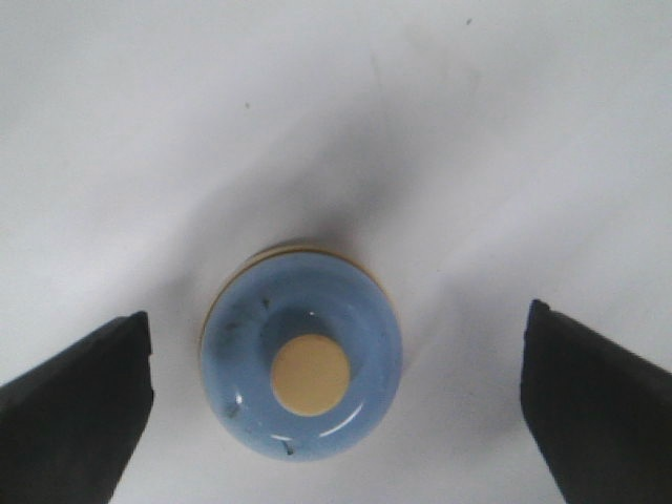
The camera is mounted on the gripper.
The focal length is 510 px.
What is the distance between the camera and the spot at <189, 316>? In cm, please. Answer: 16.5 centimetres
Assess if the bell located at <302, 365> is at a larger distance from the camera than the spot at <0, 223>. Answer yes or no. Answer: No
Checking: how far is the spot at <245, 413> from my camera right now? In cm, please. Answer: 13.4 centimetres
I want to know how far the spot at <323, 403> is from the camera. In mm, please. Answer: 126 millimetres
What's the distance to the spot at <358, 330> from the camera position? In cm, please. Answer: 13.7 centimetres
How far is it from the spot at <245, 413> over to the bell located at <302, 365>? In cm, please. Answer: 2.2 centimetres
